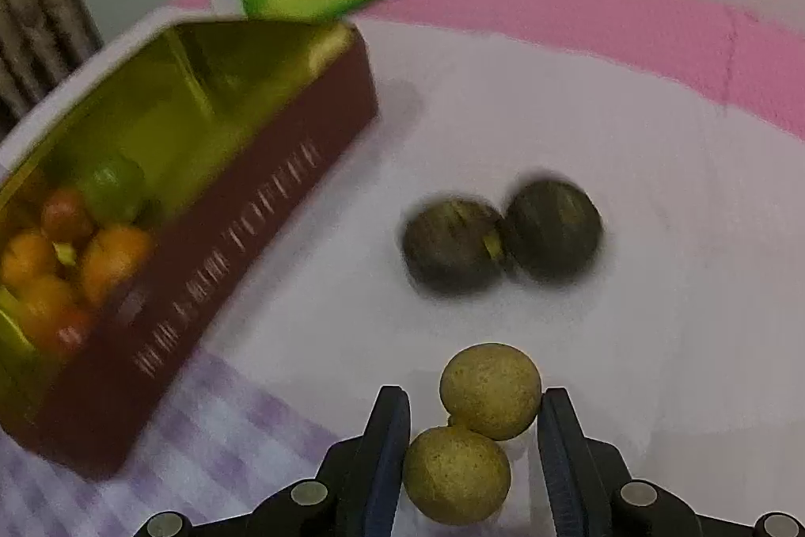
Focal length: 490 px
> Horizontally in the photo, is the path from the dark wrinkled fruit near (x=554, y=229) to the green tomato near (x=114, y=190) to the right or to the left?
Left
> Looking at the gripper camera image, is the dark wrinkled fruit near (x=554, y=229) narrower than 20 millimetres? Yes or no?
No
